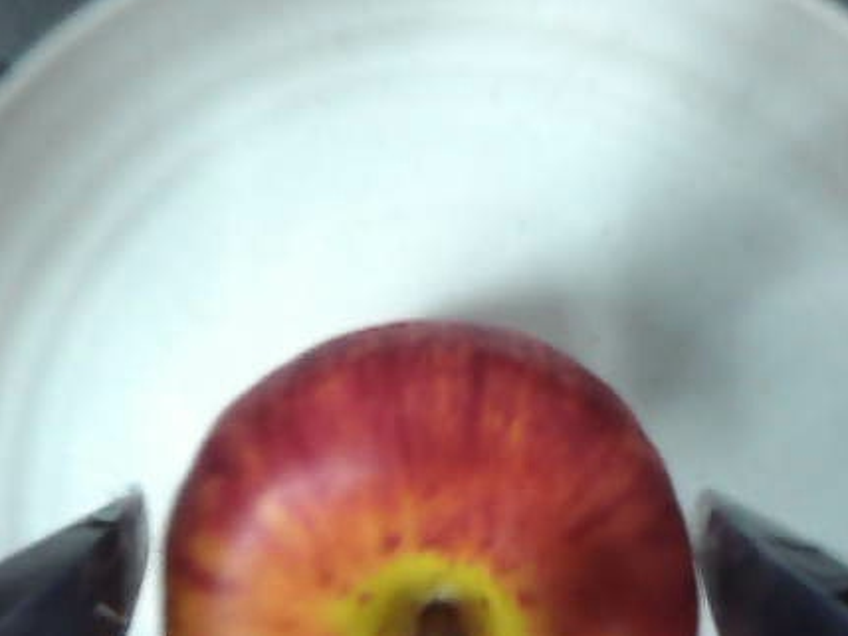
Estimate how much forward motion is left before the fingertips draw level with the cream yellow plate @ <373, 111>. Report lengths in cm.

4.0 cm

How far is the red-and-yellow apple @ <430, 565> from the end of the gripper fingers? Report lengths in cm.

3.7 cm

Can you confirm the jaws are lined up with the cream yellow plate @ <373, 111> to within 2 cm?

No

